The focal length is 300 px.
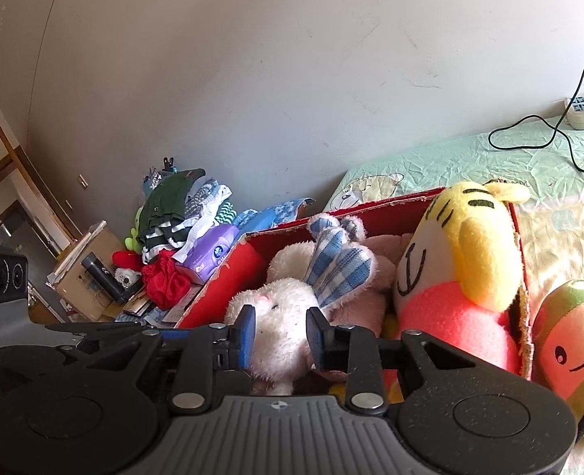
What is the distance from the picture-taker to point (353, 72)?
57.5cm

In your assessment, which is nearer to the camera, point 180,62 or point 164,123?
point 180,62

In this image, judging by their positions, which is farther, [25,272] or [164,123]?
[164,123]

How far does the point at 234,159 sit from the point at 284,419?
2.954ft

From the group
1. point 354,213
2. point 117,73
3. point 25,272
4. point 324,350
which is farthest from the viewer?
point 117,73

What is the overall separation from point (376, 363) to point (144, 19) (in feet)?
3.255

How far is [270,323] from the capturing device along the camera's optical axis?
0.203 metres

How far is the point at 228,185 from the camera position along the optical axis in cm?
97.4

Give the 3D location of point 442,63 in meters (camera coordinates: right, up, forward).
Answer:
(0.299, 0.340, 0.476)

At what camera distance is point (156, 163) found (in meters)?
1.068

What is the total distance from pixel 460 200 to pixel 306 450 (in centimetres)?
16.5

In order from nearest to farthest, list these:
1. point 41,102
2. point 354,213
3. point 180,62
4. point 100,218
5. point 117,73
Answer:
point 354,213 < point 180,62 < point 117,73 < point 41,102 < point 100,218

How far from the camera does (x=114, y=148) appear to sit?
1.130 metres

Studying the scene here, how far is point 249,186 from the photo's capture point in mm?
941

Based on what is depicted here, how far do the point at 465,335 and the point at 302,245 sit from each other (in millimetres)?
184

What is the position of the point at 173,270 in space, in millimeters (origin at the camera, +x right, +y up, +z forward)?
(-280, -78, 684)

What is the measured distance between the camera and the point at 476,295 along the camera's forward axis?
0.420ft

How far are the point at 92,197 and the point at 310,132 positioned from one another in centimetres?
152.3

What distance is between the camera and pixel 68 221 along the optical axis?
210.6 cm

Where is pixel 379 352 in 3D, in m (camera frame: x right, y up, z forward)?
(0.025, -0.032, 0.080)

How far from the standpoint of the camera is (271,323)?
203 mm

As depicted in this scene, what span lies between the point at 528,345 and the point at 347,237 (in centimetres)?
15.2

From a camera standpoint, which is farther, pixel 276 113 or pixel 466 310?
pixel 276 113
